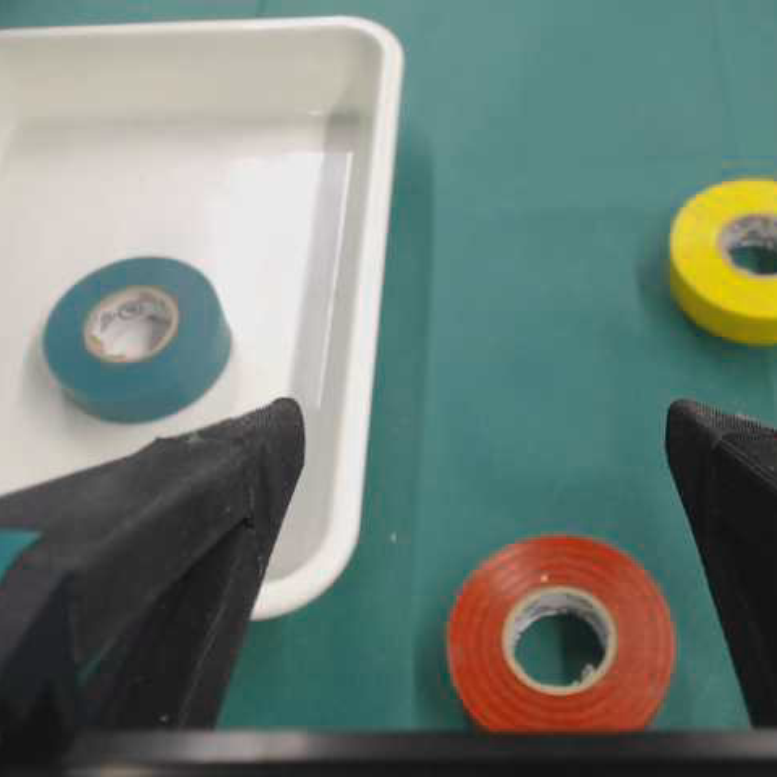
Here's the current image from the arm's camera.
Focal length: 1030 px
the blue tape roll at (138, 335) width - 6.8 cm
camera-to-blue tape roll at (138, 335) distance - 43.0 cm
